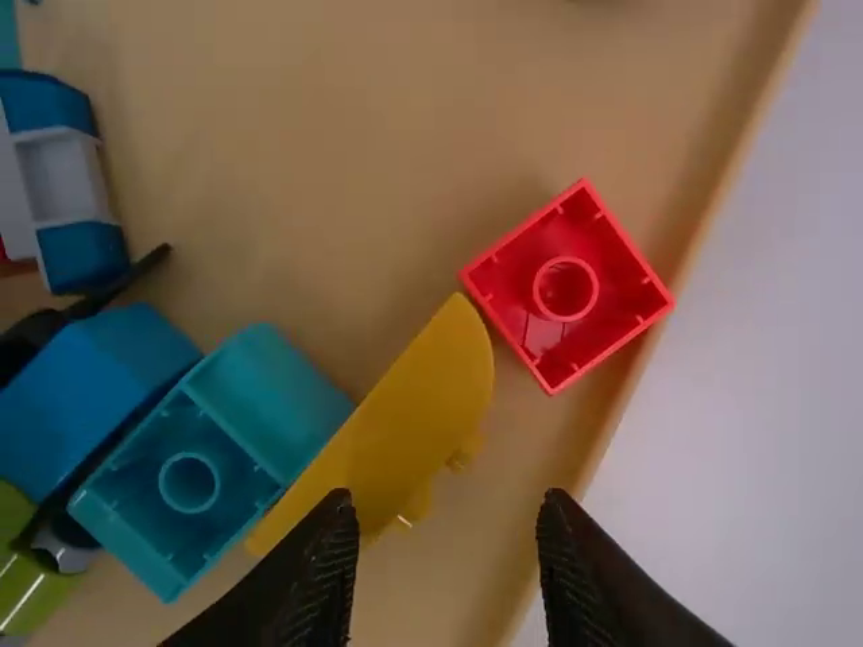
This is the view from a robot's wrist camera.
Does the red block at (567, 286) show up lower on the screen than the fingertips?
No.

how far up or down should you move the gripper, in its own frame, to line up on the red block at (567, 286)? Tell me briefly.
The gripper should go 0.030 m up.

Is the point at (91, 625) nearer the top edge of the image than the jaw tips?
No.

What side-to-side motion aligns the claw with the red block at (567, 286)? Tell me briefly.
It's 0.027 m right.

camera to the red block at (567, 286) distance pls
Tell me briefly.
That's 0.115 m.

